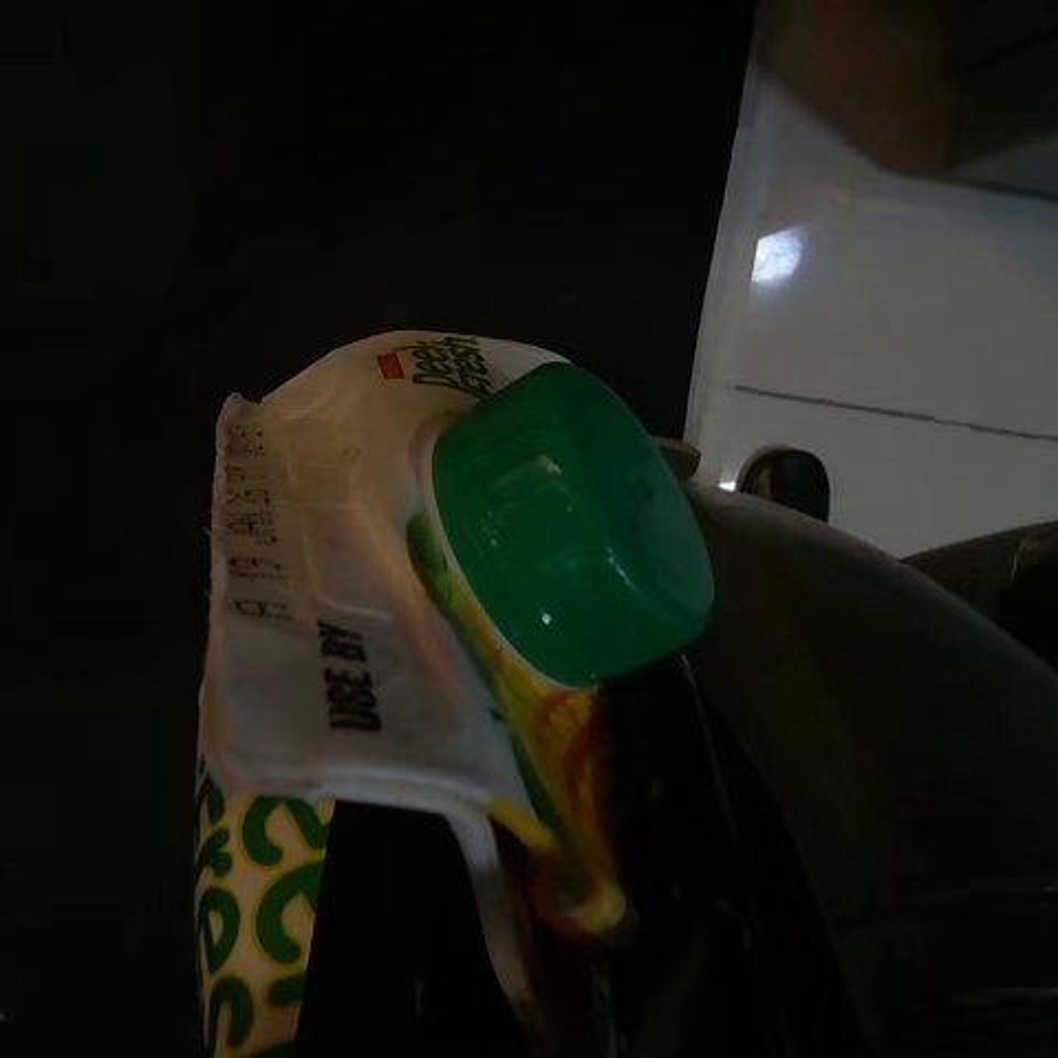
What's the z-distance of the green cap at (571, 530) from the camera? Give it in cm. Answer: 7
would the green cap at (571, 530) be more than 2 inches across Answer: No
